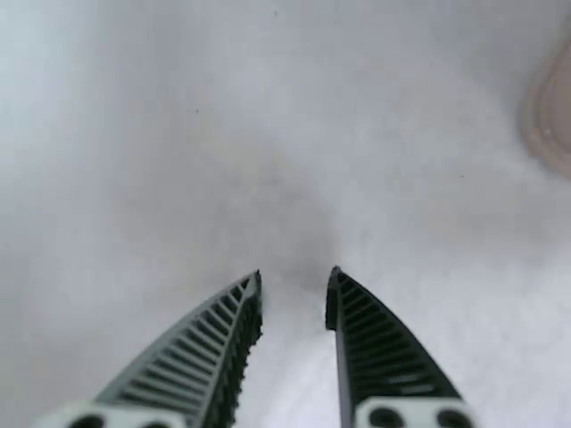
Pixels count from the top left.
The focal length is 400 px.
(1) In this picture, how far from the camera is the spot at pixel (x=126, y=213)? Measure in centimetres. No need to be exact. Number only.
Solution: 14
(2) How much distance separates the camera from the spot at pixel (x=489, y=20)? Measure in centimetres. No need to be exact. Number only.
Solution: 13
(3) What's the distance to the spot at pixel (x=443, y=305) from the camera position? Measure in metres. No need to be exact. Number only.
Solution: 0.13
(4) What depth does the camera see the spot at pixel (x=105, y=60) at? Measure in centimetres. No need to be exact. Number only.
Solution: 14
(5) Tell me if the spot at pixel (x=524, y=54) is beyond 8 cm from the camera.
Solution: yes
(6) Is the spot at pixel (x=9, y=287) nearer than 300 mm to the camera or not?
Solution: yes
